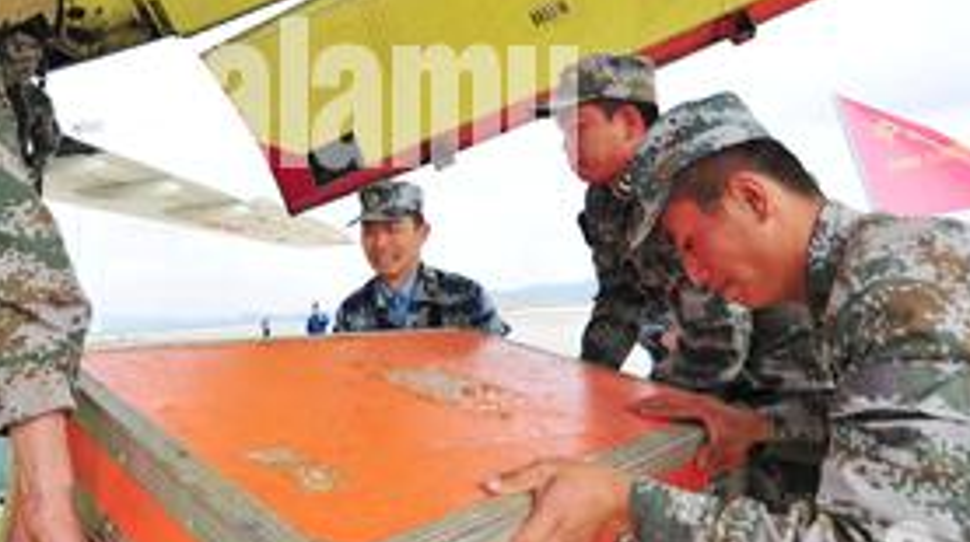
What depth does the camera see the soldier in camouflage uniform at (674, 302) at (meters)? Approx. 2.111 m
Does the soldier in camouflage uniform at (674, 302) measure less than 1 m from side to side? Yes
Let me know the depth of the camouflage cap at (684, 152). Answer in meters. Approx. 1.311 m
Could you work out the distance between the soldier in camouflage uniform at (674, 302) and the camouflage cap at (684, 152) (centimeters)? Approx. 88.0 cm
